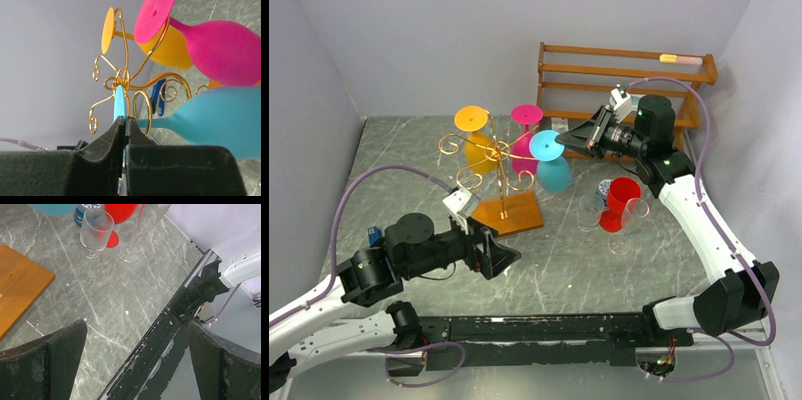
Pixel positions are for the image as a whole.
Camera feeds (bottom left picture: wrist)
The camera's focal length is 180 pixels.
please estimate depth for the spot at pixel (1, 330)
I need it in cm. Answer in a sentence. Along the camera's viewing axis, the spot at pixel (1, 330) is 33.1 centimeters out.
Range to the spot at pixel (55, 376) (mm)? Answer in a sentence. The camera sees the spot at pixel (55, 376) at a depth of 100 millimeters.
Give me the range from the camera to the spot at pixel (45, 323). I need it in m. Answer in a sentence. The camera sees the spot at pixel (45, 323) at a depth of 0.380 meters.
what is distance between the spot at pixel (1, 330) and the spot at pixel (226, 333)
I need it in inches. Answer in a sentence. The spot at pixel (1, 330) and the spot at pixel (226, 333) sit about 23.9 inches from each other.
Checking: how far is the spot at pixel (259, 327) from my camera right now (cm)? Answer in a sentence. From the viewpoint of this photo, the spot at pixel (259, 327) is 64.6 centimeters away.
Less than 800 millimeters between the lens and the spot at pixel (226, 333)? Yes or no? yes
